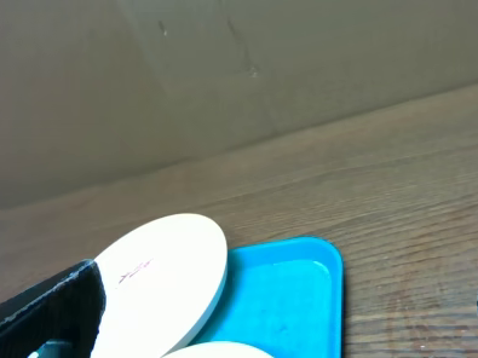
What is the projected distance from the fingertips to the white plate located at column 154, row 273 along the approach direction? ~24.3cm
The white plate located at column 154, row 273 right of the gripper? no
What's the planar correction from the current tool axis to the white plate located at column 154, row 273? left 14.4cm / down 23.0cm
